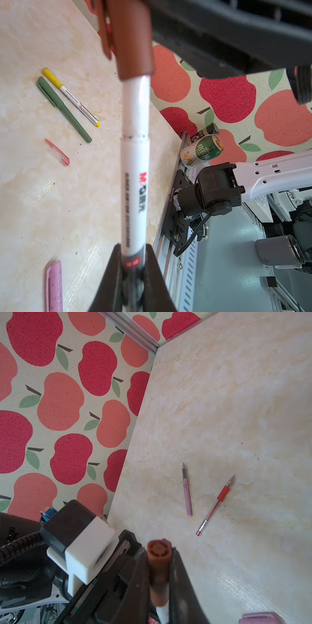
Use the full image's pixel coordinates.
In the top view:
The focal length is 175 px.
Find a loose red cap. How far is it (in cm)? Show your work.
Position in the image: (58, 152)
Edge pixels: (44, 140), (69, 164)
Size in the image = sqrt((69 - 44)^2 + (164 - 140)^2) = 35 px
Actual size ≈ 5.3 cm
Distance from the camera = focal length * actual size / size in the image = 175 * 5.3 / 35 = 26.5 cm
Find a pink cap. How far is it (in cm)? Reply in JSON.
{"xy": [53, 286], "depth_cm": 20.4}
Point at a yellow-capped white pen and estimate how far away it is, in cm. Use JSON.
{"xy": [72, 97], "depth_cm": 34.8}
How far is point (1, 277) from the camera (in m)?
0.18
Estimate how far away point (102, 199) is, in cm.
30.6
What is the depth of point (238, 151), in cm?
64.1
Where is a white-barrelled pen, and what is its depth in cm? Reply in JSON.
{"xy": [134, 162], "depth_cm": 5.6}
